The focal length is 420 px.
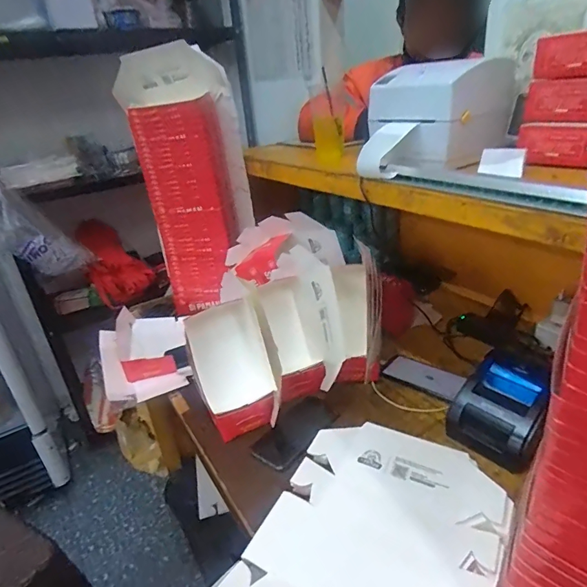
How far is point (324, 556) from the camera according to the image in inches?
21.52

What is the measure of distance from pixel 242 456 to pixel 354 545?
33.1 centimetres

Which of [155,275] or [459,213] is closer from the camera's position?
[459,213]

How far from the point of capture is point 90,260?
159.9 cm

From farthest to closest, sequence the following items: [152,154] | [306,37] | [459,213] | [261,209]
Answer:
[306,37], [261,209], [152,154], [459,213]

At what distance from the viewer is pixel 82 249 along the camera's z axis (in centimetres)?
152.0

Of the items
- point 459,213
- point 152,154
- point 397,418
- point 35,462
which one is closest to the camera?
point 459,213

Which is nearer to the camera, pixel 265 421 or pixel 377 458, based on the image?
pixel 377 458

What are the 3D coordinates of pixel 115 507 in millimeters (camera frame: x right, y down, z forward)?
(-674, 811, 1606)

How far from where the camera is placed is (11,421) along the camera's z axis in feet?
5.078

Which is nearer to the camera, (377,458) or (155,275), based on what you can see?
(377,458)

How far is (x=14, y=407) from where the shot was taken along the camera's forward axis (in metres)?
1.552

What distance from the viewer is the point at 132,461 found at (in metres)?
1.744

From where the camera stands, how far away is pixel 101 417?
1825 millimetres

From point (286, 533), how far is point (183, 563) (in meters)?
1.068

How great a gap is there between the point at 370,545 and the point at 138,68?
1.087 meters

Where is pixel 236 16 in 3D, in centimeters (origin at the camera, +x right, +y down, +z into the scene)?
(-22.7, -109.9, 168.3)

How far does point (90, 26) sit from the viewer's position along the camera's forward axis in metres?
1.619

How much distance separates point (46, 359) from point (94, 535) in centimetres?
82.6

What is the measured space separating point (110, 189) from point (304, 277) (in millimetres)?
1284

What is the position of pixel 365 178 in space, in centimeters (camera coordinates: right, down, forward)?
(12.5, -19.9, 73.7)

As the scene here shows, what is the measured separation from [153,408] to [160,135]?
47.20 inches

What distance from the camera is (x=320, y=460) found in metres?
0.667
